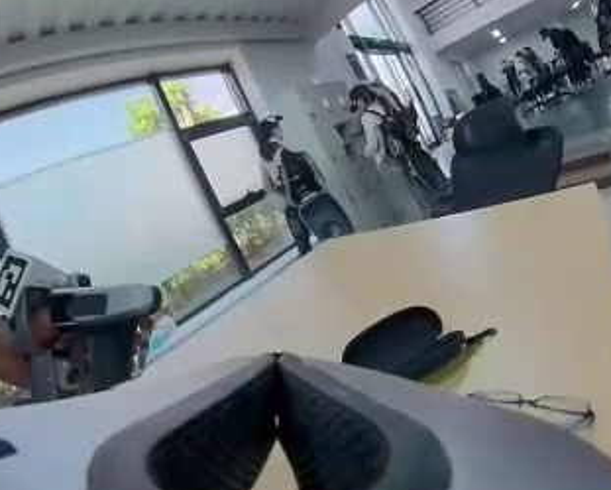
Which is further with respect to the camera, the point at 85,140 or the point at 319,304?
the point at 85,140

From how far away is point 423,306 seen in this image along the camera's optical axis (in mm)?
537

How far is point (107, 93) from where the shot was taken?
6.488 ft

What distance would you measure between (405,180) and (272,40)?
209.9 centimetres

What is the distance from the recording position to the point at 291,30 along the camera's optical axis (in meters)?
2.96

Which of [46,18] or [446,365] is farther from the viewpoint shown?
[46,18]

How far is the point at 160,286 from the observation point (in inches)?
88.80

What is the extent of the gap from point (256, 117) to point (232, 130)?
0.35 m

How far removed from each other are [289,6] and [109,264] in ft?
10.27

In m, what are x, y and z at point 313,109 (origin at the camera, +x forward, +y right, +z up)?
(2.568, 0.085, 1.251)

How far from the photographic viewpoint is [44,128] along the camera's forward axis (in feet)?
5.46

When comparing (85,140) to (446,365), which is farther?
(85,140)

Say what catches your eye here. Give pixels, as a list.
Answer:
- case (417, 339)

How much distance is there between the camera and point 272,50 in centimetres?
284.8

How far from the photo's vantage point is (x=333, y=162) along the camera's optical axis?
2.65 meters

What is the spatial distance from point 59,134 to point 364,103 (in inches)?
99.70

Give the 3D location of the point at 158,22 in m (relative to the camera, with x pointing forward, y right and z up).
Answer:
(1.910, -1.236, 1.856)

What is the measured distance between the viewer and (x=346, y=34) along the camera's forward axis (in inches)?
153.23
